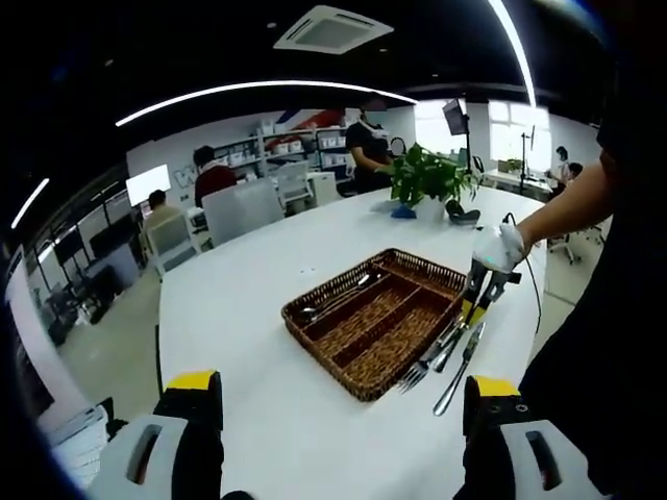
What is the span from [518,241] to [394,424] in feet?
1.050

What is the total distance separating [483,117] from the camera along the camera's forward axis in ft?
11.502

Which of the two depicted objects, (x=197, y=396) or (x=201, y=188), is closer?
(x=197, y=396)

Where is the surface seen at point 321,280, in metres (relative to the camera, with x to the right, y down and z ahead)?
(-0.067, 0.027, 0.592)

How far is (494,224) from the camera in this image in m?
0.830

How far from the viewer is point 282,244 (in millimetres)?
849

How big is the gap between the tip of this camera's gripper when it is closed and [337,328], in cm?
31.1

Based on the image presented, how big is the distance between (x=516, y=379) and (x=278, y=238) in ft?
3.084

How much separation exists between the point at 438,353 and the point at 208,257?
3.104ft

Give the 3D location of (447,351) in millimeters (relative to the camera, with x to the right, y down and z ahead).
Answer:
(181, 144, 345)

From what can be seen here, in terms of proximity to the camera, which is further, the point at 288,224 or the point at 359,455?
the point at 288,224

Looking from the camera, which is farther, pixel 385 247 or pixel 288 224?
pixel 288 224

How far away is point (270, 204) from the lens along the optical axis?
1197 mm

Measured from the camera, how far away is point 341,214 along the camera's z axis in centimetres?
109.8

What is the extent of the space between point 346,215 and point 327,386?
2.912 feet

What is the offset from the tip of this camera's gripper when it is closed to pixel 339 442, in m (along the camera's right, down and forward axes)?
(-0.007, 0.179, 0.106)

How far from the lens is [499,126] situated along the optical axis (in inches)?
130.30

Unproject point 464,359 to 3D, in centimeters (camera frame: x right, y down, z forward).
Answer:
(20.7, 15.6, 32.4)

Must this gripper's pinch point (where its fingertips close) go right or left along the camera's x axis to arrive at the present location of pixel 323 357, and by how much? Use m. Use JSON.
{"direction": "left", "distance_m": 0.033}

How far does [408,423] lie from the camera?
0.242 meters

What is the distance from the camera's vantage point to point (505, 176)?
2536mm

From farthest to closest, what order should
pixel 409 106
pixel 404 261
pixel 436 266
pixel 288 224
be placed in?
pixel 409 106, pixel 288 224, pixel 404 261, pixel 436 266

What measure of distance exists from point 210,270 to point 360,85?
186.67 inches

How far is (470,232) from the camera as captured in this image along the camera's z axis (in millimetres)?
769

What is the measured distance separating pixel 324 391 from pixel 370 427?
9.7 centimetres

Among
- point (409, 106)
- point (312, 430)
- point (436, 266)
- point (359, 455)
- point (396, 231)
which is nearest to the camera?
point (359, 455)

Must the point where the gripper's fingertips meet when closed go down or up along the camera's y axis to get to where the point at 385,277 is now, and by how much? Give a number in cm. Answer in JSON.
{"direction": "up", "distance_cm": 3.5}
